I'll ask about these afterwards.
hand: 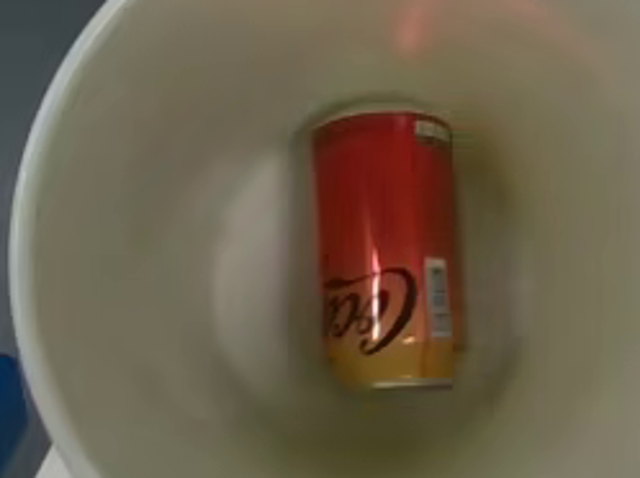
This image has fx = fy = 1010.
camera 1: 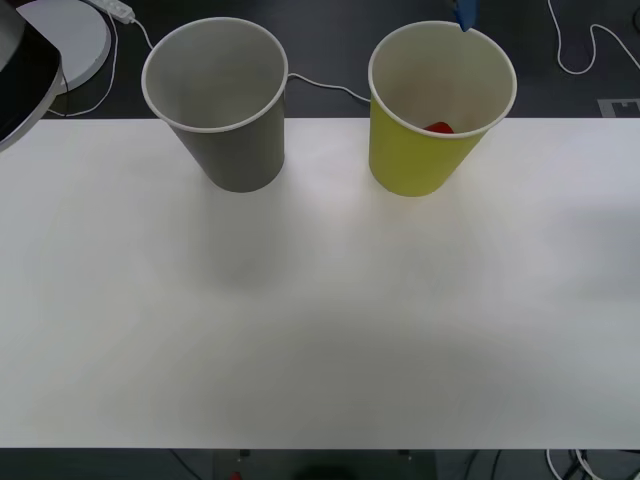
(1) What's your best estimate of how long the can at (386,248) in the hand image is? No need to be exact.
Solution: About 0.12 metres.
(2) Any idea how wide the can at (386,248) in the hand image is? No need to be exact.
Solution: The can at (386,248) in the hand image: about 0.06 metres.
